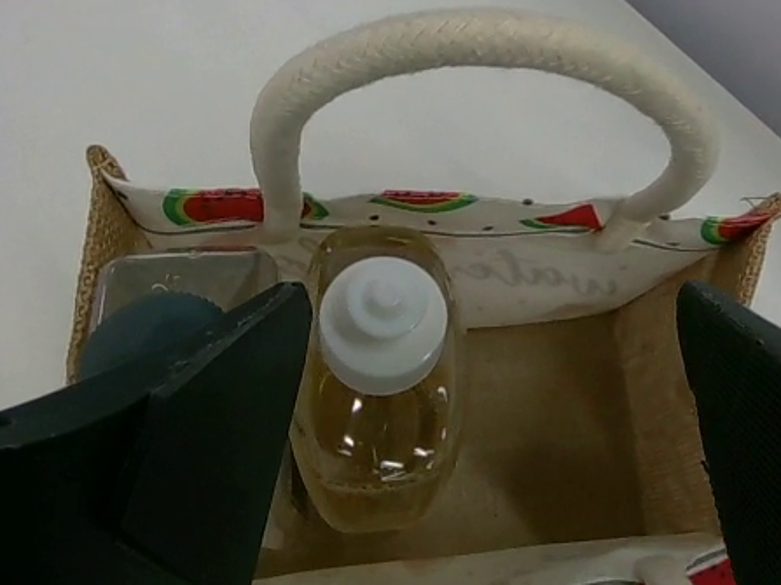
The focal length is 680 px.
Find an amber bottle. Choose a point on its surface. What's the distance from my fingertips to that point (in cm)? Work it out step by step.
Where the fingertips would meet: at (486, 298), depth ≈ 14.9 cm
Amber bottle: at (378, 421), depth ≈ 17.2 cm
Forward = object depth - fingertip depth = 17.2 - 14.9 = 2.3 cm
Right of the fingertips ≈ -2.7 cm
Down from the fingertips ≈ 3.4 cm
Total distance = √(forward² + right² + down²) = √(2.3² + (-2.7)² + 3.4²) = 4.9 cm
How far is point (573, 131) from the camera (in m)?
0.421
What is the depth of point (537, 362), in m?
0.341
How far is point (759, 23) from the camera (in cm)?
44.9
